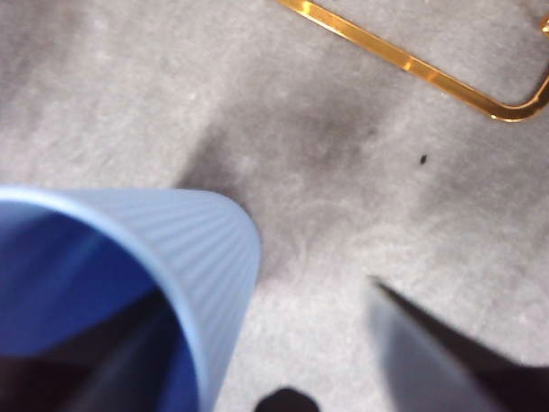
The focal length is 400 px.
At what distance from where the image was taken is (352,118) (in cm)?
17.0

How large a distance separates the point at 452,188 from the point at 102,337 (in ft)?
0.46

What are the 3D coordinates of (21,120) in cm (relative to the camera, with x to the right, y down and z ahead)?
(-12.1, -4.1, 19.6)

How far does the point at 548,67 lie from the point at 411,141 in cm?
5.7

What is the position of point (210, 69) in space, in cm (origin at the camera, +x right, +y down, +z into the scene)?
(-2.8, -5.9, 17.7)

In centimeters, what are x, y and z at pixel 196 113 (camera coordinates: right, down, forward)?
(-3.5, -4.1, 18.1)

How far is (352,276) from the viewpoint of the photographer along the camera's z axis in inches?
7.13

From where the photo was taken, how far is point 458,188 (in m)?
0.17

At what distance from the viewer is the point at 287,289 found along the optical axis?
18.8 cm

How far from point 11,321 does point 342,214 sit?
0.12 m

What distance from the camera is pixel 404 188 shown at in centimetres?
17.1

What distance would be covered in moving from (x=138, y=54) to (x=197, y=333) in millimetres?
145

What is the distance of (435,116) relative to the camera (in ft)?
0.54

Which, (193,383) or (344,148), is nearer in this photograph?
(193,383)

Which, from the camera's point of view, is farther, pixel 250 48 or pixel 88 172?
pixel 88 172

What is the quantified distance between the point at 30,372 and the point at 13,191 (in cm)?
4.3

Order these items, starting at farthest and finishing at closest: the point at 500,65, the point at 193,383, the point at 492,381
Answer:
the point at 500,65 > the point at 193,383 > the point at 492,381

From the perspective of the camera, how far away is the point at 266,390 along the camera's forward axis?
0.20 meters

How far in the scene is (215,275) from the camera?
4.03 inches

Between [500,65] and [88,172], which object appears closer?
[500,65]

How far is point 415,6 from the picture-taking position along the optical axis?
15.8 cm

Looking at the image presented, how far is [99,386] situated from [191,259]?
1.17 inches

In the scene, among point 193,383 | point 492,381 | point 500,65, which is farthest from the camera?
point 500,65
